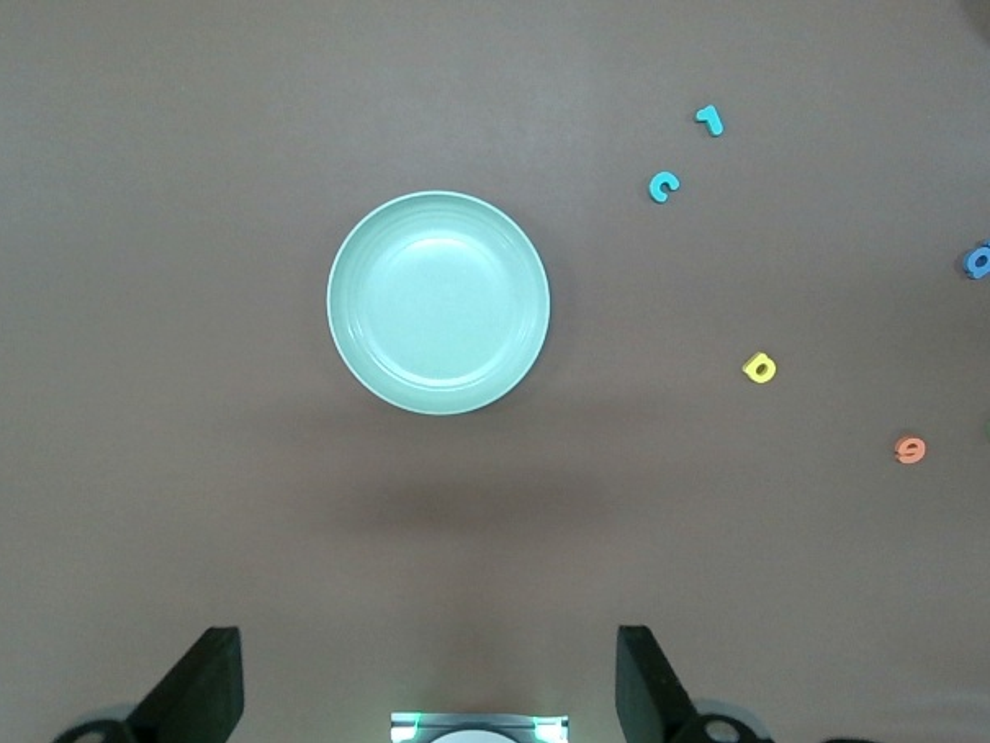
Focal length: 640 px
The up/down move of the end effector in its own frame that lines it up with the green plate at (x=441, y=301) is 11.5 cm up.
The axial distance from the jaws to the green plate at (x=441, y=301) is 42.7 cm.
